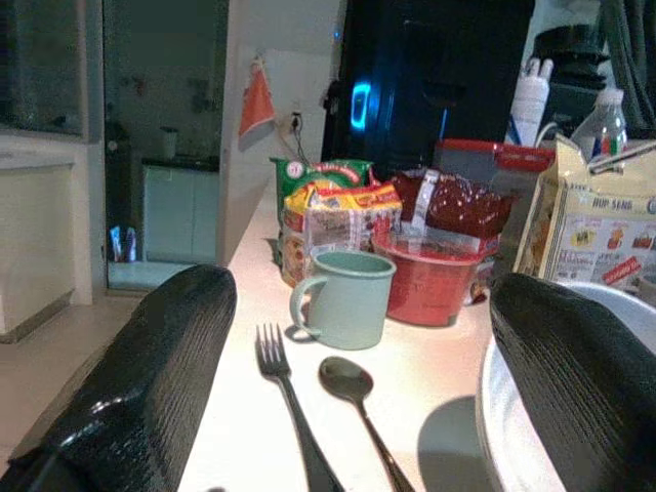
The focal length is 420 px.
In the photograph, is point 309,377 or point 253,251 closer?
point 309,377

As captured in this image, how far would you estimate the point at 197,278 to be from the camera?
88 mm

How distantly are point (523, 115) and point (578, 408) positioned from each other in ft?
2.419

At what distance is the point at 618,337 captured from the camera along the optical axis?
2.67 inches

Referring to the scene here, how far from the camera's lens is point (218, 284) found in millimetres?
91

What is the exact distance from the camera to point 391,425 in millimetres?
300

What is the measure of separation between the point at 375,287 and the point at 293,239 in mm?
174

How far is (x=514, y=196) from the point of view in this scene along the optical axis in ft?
1.928

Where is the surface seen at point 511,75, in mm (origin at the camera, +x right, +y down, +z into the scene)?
(289, -272, 658)

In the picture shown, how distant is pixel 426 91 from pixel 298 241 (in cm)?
33.0

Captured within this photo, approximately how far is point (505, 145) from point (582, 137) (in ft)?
0.315

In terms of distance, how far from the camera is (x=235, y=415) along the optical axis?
11.48 inches

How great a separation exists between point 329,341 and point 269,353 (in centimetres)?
6.4

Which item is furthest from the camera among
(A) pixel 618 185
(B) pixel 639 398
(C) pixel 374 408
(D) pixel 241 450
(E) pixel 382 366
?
(A) pixel 618 185

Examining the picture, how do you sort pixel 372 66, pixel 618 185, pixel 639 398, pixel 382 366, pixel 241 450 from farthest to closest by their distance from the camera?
1. pixel 372 66
2. pixel 618 185
3. pixel 382 366
4. pixel 241 450
5. pixel 639 398

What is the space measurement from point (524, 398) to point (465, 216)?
0.478 meters

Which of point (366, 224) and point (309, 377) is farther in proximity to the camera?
point (366, 224)

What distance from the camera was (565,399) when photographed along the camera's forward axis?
7.3 centimetres

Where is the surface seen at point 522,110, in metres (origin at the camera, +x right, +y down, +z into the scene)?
(0.325, -0.231, 0.701)

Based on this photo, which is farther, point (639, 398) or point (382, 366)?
point (382, 366)

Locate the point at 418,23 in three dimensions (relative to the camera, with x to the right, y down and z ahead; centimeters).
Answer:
(13.4, -33.7, 62.5)

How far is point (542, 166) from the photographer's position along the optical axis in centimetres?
58.1

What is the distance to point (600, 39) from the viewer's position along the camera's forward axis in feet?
3.120
